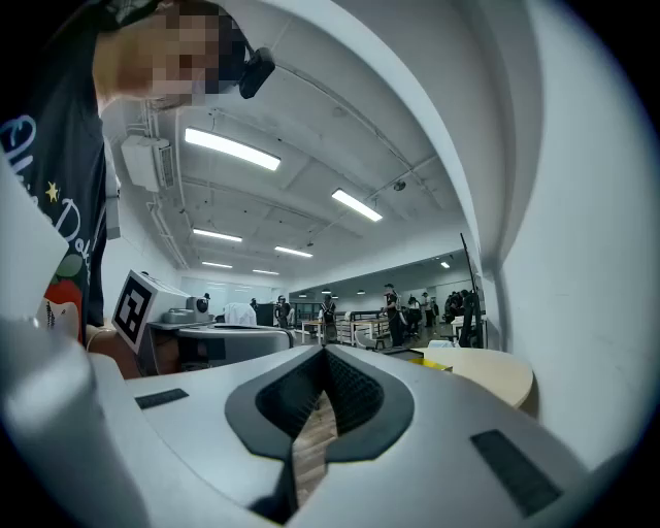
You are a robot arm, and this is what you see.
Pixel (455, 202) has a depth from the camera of 2.63 m.
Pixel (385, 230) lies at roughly 4.07 m from the camera.
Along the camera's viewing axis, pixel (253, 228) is 4.23 m out.
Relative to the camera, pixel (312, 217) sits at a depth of 3.70 m.
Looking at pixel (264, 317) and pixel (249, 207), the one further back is pixel (249, 207).
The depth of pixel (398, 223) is 3.79 m.
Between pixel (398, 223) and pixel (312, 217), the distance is 2.21 m.
